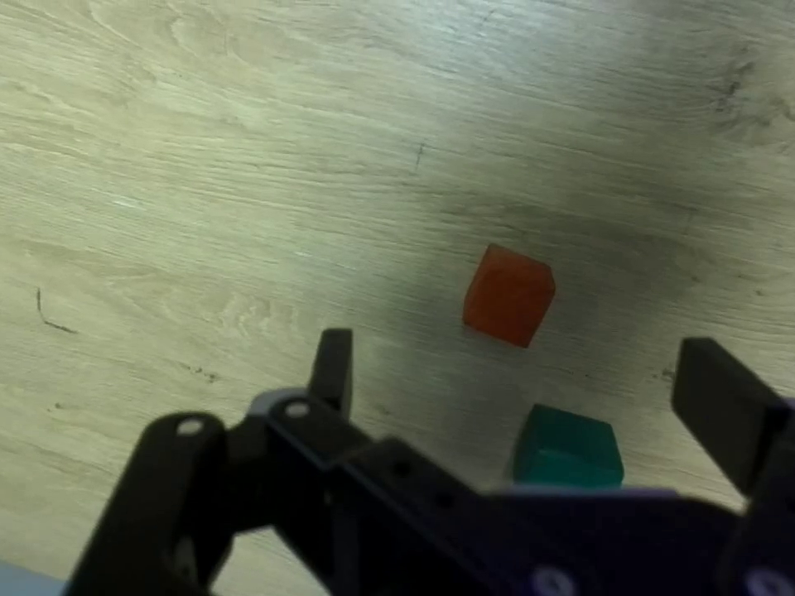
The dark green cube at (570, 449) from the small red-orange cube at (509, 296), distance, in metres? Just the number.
0.100
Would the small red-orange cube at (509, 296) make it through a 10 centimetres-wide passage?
yes
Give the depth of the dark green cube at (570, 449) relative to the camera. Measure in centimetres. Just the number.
35.6
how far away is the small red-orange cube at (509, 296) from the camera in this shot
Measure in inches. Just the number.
13.3
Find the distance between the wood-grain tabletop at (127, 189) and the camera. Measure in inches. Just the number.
15.1
